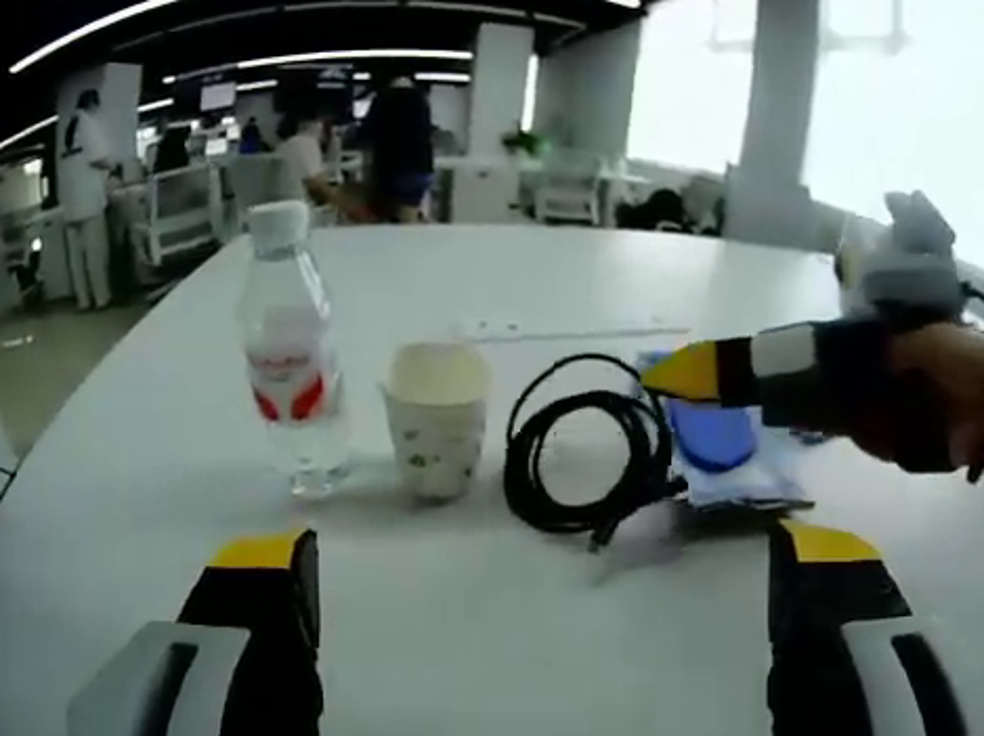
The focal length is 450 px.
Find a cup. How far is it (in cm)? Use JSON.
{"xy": [437, 384], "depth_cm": 27.6}
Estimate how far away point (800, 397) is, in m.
0.18
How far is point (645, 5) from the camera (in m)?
3.48
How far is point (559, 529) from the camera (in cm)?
25.2
